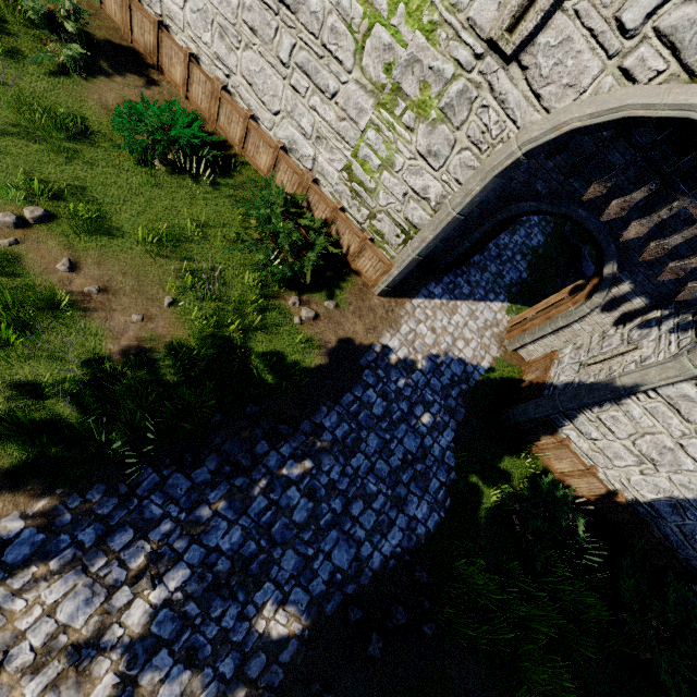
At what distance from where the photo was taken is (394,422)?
8.04m

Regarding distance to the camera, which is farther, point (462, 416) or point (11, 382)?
point (462, 416)

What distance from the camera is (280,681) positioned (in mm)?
5289

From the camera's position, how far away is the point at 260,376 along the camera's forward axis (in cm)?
705

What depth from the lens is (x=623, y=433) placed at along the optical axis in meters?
7.89

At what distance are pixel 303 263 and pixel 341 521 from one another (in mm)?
5379

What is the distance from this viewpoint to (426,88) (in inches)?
239

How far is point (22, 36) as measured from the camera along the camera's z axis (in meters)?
7.57

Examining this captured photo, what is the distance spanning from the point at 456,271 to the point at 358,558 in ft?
28.7

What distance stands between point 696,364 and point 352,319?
6572mm

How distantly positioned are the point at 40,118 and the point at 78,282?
3.93 meters

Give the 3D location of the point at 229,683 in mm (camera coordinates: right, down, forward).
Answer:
(-1719, 4827, 5023)

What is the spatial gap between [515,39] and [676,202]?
141 inches

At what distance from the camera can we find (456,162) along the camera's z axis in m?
6.50

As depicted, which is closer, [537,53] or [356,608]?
[537,53]

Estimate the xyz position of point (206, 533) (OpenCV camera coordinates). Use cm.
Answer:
(-229, 297, 561)

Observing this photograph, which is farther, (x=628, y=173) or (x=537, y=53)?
(x=628, y=173)

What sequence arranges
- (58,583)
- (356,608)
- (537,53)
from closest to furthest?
(58,583) < (537,53) < (356,608)

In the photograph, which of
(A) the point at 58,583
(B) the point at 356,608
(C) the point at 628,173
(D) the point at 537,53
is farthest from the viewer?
(C) the point at 628,173

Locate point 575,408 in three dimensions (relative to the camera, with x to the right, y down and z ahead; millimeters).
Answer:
(5274, 1404, 8094)

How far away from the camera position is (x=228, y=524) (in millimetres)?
5789

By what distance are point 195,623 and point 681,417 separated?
9.45 m

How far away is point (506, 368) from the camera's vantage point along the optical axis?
1060cm
